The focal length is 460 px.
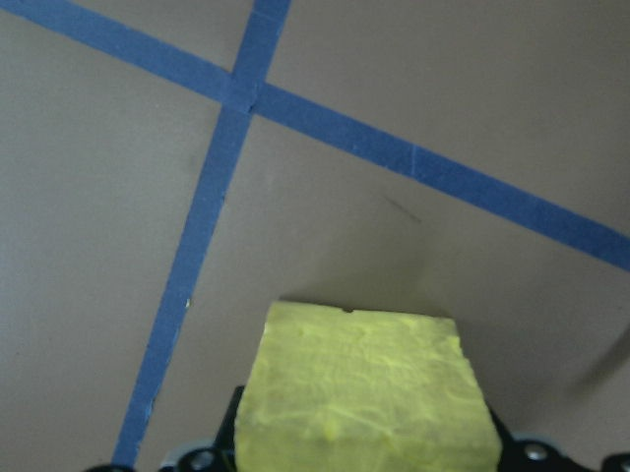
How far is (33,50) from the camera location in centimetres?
14.5

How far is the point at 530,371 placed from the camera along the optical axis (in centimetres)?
15.7

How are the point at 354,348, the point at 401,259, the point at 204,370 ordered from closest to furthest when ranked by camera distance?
the point at 354,348 → the point at 401,259 → the point at 204,370

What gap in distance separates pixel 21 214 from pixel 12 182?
1.2cm

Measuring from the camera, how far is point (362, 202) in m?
0.146

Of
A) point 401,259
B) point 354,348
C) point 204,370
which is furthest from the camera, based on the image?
point 204,370

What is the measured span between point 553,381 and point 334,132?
11.3cm

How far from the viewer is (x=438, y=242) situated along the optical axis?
0.481ft

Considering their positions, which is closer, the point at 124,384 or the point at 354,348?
the point at 354,348

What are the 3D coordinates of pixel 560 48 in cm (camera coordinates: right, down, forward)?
(6.6, -5.1, 12.4)

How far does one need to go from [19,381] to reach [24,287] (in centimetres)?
4.6

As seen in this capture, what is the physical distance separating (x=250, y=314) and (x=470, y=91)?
0.104 meters

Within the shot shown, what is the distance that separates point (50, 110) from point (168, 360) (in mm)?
99

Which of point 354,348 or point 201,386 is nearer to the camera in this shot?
point 354,348

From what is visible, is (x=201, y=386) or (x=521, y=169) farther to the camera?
(x=201, y=386)

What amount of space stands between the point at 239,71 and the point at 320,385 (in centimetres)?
9.4

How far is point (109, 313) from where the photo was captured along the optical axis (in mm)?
174

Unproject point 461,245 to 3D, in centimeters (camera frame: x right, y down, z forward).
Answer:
(4.6, 0.3, 14.6)

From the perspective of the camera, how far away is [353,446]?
100 millimetres

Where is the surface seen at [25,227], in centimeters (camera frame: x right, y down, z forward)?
(-10.8, -0.3, 16.6)

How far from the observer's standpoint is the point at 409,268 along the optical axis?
0.496ft

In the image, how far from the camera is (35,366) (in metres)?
0.187

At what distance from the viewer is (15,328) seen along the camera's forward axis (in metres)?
0.182
